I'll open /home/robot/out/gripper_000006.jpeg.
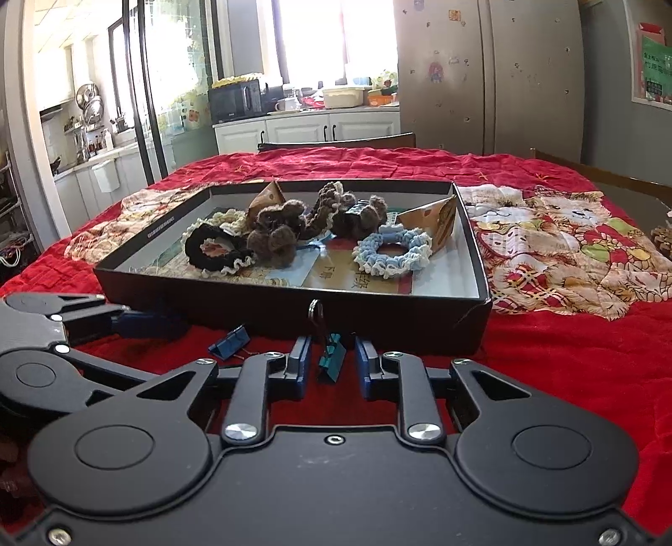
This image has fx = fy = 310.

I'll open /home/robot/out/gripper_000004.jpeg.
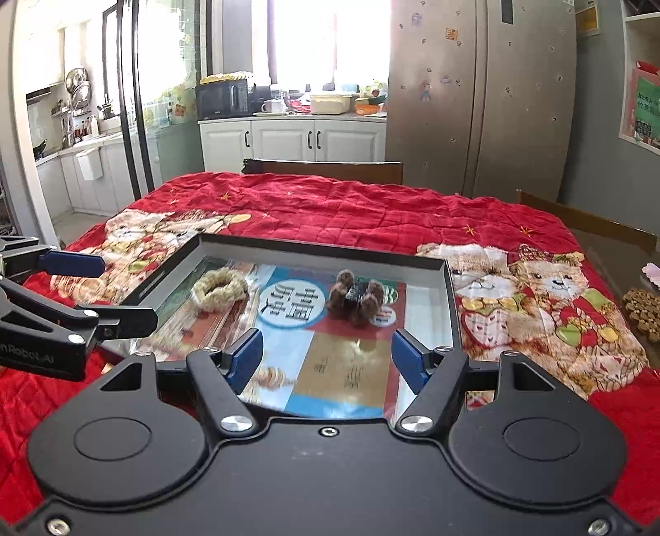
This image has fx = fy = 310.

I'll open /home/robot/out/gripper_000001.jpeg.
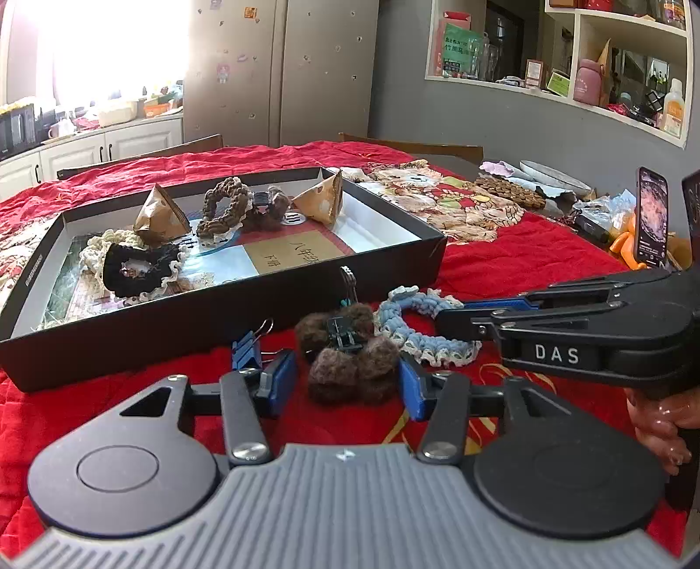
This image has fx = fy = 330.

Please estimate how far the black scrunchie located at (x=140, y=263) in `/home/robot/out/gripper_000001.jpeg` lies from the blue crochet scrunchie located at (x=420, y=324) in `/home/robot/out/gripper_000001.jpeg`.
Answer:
About 206mm apart.
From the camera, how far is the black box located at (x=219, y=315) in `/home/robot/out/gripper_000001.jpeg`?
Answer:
About 165mm from the camera.
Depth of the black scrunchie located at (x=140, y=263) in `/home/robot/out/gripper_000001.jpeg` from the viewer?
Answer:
It's roughly 208mm from the lens.
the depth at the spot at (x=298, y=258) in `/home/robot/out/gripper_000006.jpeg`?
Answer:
275mm.
